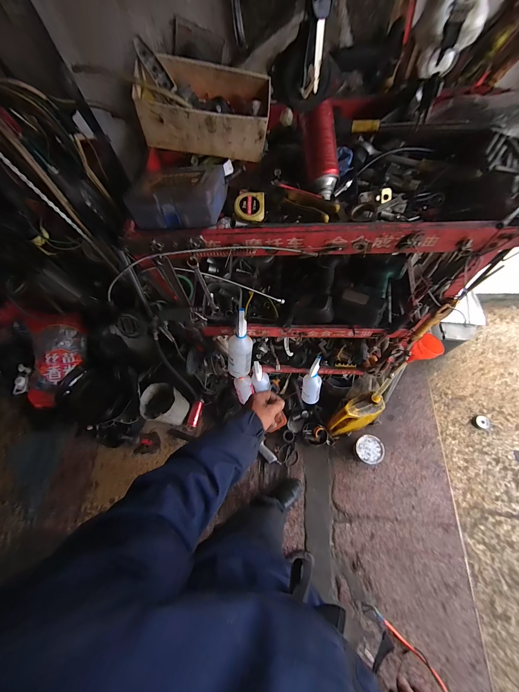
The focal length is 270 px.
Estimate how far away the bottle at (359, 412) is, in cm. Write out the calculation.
Opposite edges: (326, 429), (384, 400)
Actual size ≈ 29.4 cm
Size in pixels = √((384 - 326)² + (429 - 400)²) = 65 px
Depth = focal length × actual size / size in pixels = 270 × 29.4 / 65 = 122.1 cm
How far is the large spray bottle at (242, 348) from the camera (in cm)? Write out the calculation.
Opposite edges: (242, 308), (239, 378)
Actual size ≈ 20.6 cm
Size in pixels = √((242 - 239)² + (378 - 308)²) = 70 px
Depth = focal length × actual size / size in pixels = 270 × 20.6 / 70 = 79.5 cm
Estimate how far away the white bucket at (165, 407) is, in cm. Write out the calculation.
Opposite edges: (139, 404), (189, 404)
Actual size ≈ 25.2 cm
Size in pixels = 189 - 139 = 50 px
Depth = focal length × actual size / size in pixels = 270 × 25.2 / 50 = 136.1 cm
